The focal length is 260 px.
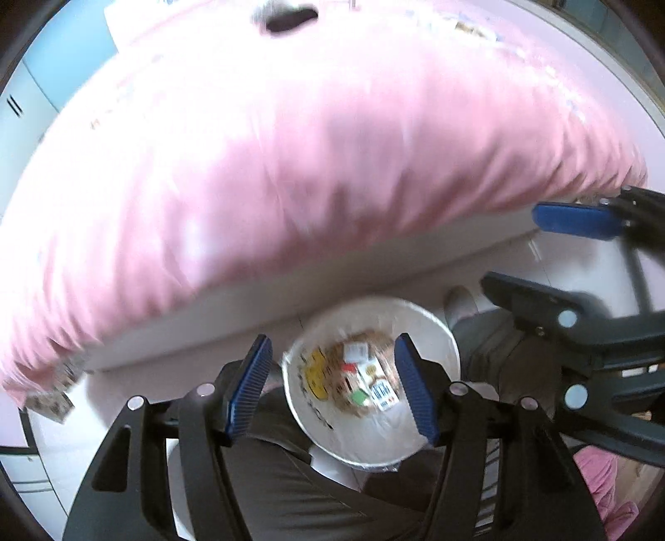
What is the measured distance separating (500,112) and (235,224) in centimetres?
19.0

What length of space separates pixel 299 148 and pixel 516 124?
159 mm

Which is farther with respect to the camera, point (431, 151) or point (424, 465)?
point (424, 465)

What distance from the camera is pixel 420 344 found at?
1.392ft

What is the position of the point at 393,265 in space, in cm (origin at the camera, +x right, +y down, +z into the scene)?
(14.1, -2.8, 60.3)

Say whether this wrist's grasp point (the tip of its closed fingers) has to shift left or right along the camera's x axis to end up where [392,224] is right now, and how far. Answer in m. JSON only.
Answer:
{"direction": "right", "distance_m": 0.037}

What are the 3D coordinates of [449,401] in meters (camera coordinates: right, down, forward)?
(0.037, 0.041, 0.070)

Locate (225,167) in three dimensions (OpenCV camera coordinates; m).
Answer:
(-0.056, -0.056, 0.114)

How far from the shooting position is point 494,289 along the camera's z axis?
95 mm

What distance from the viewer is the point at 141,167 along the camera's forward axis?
11.5 cm

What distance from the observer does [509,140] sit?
5.07 inches

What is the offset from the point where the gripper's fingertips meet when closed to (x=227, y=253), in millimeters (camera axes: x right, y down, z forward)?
(-58, -47, -1)

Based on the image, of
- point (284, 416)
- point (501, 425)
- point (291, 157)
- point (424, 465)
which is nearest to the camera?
point (501, 425)

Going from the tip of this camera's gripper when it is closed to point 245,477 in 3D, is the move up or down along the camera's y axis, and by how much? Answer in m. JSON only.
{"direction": "down", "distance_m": 0.155}

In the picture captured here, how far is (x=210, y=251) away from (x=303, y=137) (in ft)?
0.254

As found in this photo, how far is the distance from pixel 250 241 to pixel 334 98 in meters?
0.090

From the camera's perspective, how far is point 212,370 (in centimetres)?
60.5

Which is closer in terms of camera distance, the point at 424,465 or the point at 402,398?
the point at 424,465

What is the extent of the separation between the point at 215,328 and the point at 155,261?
545 millimetres

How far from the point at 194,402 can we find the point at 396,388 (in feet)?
1.837

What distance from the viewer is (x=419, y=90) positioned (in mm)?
116

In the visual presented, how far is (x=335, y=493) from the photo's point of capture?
210 millimetres

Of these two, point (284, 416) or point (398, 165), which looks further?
point (284, 416)

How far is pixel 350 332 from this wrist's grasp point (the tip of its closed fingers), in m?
0.369

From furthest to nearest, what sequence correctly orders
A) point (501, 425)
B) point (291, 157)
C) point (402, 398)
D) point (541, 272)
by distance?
1. point (541, 272)
2. point (402, 398)
3. point (291, 157)
4. point (501, 425)

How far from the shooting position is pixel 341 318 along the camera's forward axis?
38.5 centimetres

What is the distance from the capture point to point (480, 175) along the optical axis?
14.3 centimetres
